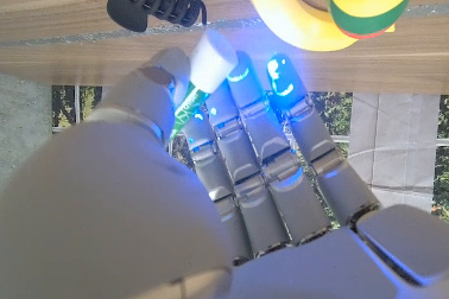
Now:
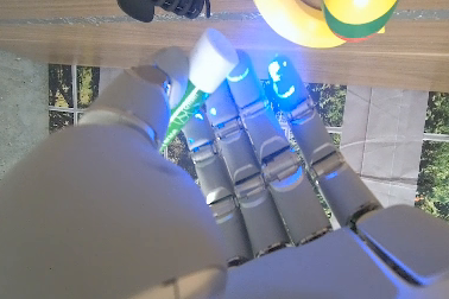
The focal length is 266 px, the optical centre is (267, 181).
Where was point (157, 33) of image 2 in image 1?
[155, 47]
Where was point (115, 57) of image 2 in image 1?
[117, 75]
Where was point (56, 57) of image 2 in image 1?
[59, 78]
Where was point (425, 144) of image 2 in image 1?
[440, 150]
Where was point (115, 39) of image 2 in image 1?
[114, 56]
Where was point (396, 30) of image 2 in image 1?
[406, 28]
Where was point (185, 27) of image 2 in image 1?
[183, 39]
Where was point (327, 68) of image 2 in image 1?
[331, 74]
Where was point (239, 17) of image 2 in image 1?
[238, 24]
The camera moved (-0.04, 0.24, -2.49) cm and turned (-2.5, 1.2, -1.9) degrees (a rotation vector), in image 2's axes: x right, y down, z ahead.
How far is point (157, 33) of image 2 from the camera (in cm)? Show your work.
Match in image 1: (155, 47)
Lens distortion: small, but non-square pixels can throw off triangulation
Estimated depth ≈ 43.9 cm
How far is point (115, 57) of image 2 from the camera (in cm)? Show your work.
Match in image 1: (117, 75)
Lens distortion: small, but non-square pixels can throw off triangulation
Estimated depth ≈ 62.7 cm
